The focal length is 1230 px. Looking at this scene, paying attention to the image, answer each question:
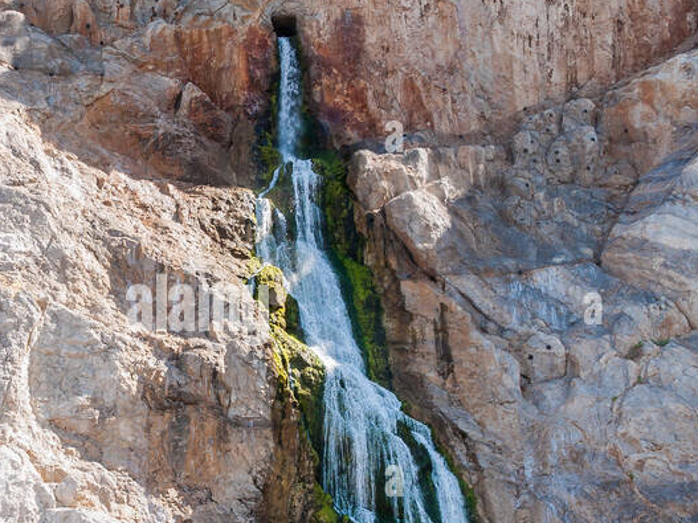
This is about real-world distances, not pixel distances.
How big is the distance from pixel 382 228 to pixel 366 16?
24.7ft

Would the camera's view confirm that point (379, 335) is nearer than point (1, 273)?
No

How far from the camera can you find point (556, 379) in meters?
32.9

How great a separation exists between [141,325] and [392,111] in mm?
12568

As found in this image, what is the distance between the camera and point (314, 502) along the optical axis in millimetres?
27771

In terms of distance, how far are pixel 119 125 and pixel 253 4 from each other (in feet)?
21.9

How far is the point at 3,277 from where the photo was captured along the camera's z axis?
89.8ft

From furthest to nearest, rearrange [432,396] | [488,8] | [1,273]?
[488,8], [432,396], [1,273]

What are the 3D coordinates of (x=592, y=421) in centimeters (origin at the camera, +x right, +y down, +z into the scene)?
(609, 407, 3181)

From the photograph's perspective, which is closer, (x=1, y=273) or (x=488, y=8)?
(x=1, y=273)

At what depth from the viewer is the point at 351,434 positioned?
2929cm

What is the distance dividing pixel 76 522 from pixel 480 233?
15498 mm

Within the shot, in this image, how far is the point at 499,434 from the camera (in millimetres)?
31846

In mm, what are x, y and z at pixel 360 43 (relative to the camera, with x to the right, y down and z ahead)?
(286, -6555, 38307)

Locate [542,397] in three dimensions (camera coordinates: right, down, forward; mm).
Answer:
(4949, 3557, 32525)

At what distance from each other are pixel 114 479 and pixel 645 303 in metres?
15.5

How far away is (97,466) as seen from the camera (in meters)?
25.8

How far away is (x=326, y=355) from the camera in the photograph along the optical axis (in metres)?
31.3

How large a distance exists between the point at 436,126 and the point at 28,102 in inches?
493

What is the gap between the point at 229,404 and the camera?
28.0 meters

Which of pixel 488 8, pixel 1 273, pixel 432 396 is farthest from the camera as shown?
pixel 488 8

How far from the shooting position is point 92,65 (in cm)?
3434

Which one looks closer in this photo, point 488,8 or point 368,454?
point 368,454
